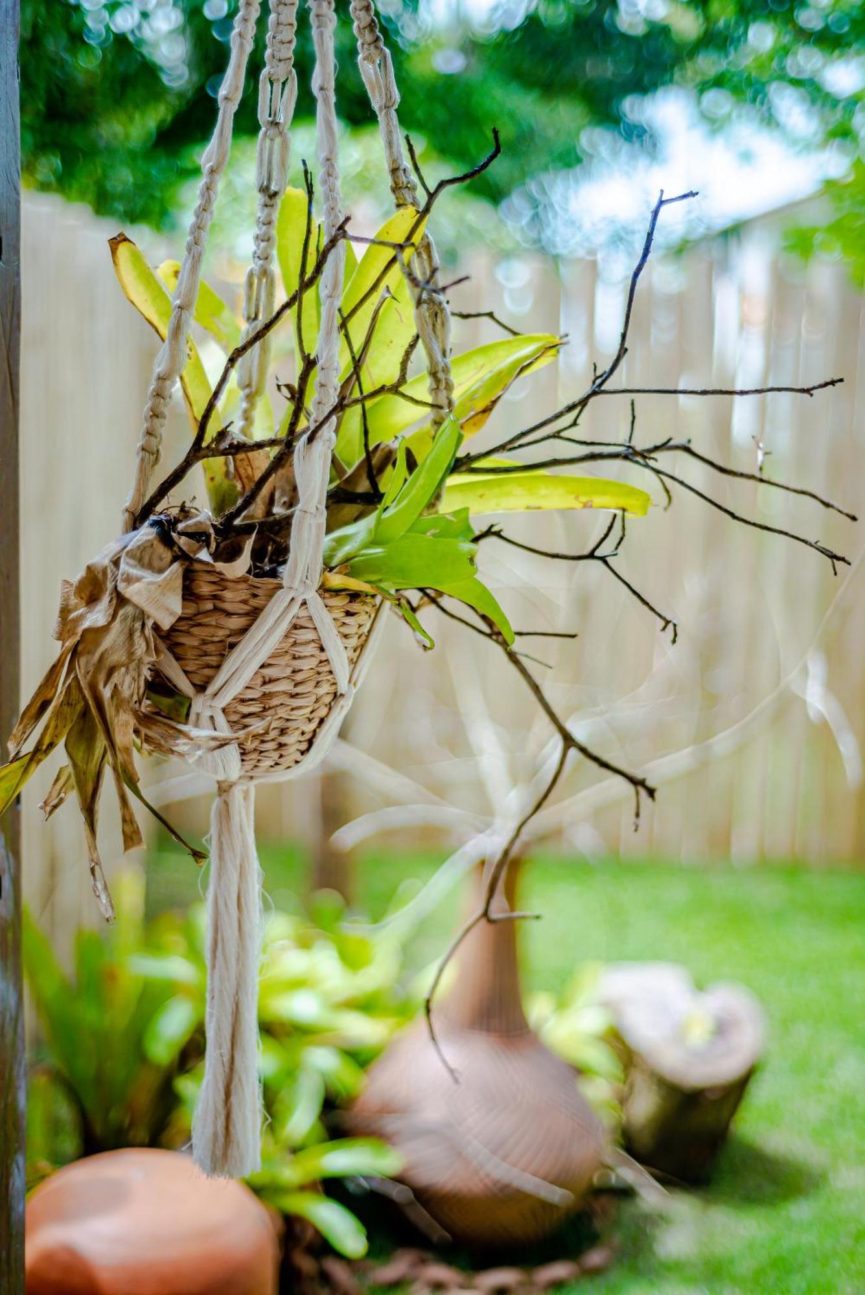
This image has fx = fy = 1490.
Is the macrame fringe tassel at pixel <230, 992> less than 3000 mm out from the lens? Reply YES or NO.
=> YES.
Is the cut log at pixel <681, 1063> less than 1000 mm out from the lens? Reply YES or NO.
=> NO.
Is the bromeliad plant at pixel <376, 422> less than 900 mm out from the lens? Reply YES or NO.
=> NO.
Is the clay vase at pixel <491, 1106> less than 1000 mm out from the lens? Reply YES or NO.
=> NO.
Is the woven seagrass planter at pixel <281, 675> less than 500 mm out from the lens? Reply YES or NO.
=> NO.
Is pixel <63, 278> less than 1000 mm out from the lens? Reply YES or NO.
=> NO.
